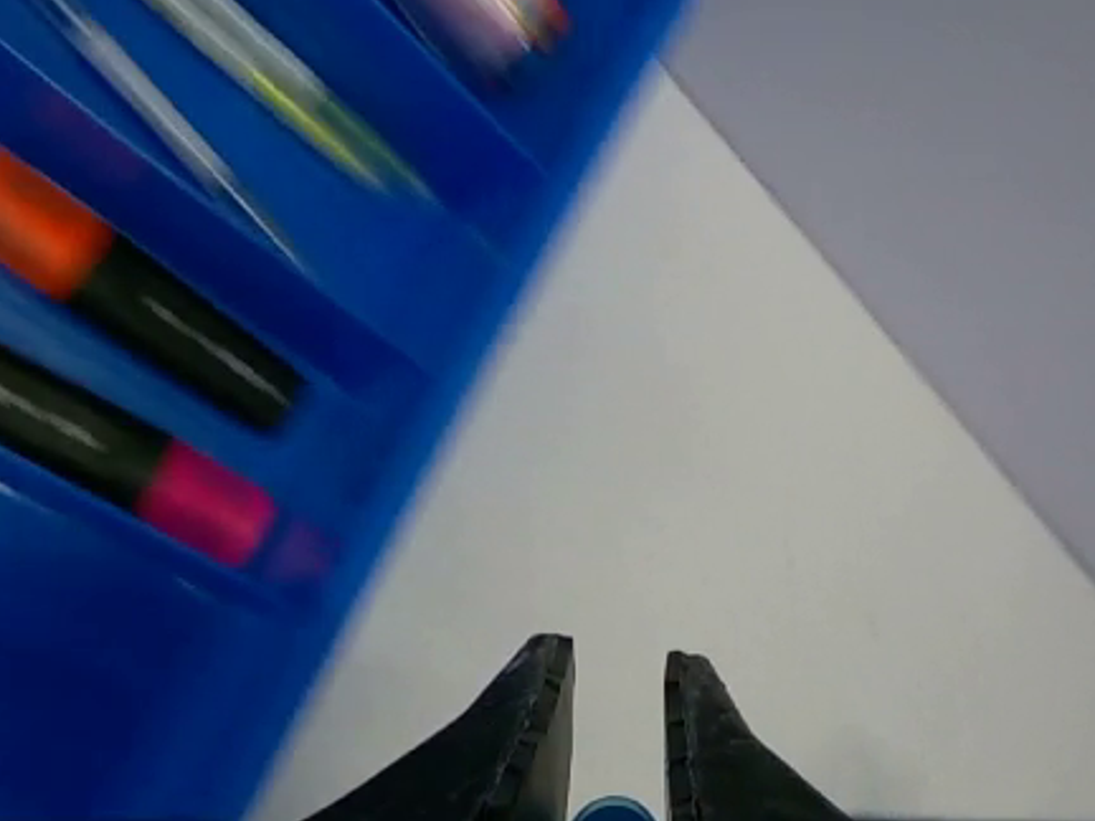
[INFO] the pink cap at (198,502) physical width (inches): 1.0
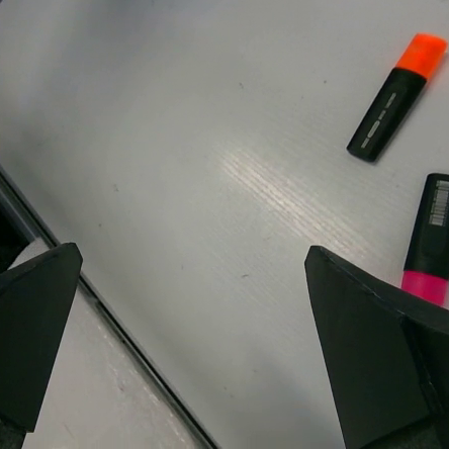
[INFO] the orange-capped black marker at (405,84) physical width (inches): 1.0
